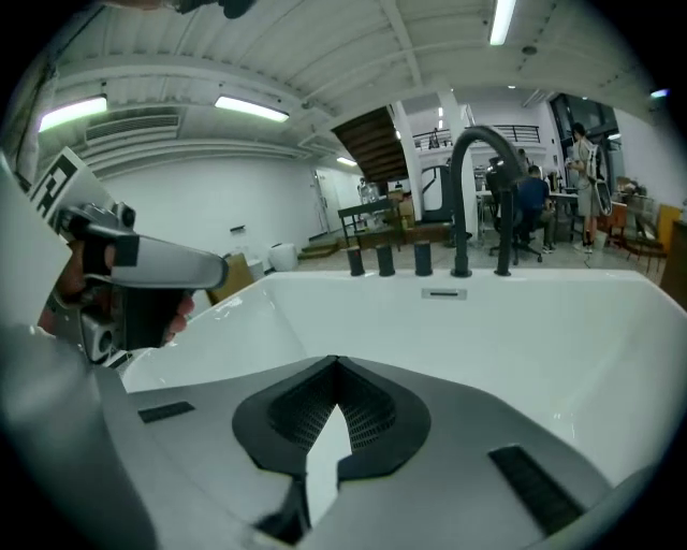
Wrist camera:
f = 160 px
<question>Estimate depth: the spout located at (461, 204). Roughly is fine.</question>
<answer>approx. 0.3 metres</answer>
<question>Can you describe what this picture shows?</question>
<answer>A fisheye view from a gripper over a white bathtub with dark fittings, in a large workshop-like room where people are gathered near desks in the background.</answer>
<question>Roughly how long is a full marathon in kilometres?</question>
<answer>A full marathon is about 42.2 kilometres long.</answer>
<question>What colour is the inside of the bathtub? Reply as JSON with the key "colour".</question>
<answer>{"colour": "white"}</answer>
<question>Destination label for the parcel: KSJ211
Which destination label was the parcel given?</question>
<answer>The parcel's destination label is KSJ211.</answer>
